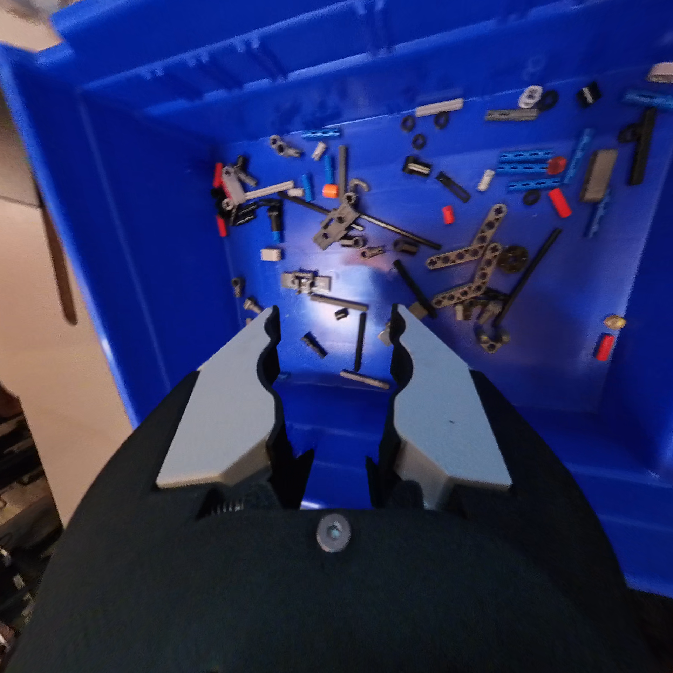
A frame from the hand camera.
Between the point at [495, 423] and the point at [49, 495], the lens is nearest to the point at [495, 423].
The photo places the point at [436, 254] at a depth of 18cm.
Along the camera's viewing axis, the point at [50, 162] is 12cm out.
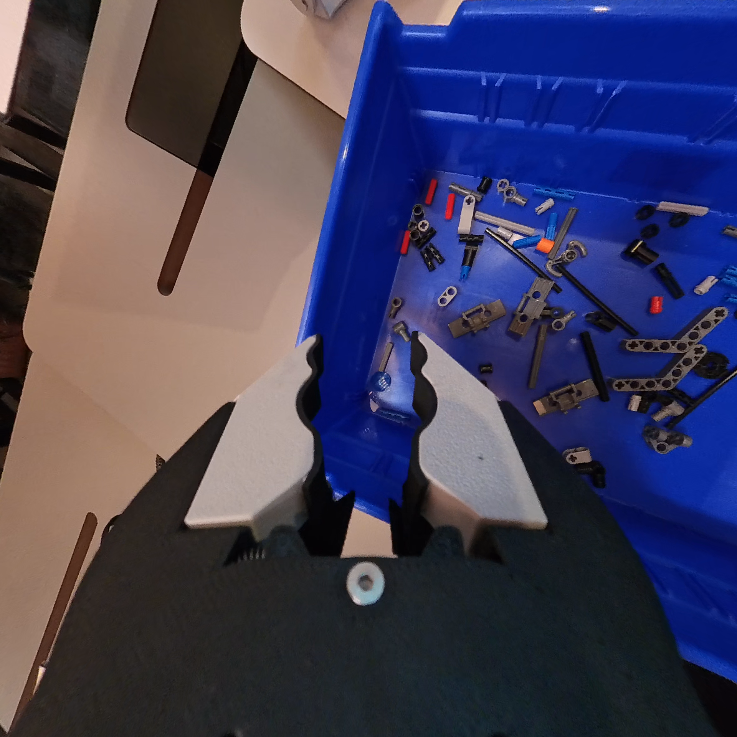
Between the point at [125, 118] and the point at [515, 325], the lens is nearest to the point at [515, 325].
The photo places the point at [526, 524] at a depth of 6cm.
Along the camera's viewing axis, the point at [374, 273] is 20cm out.
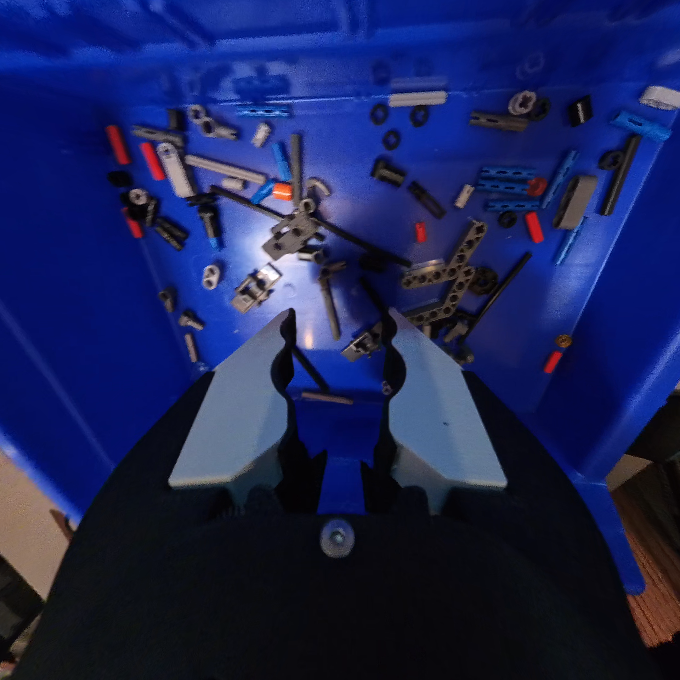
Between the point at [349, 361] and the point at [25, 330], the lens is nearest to the point at [25, 330].
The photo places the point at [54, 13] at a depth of 7cm.
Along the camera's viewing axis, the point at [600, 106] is 12cm out.
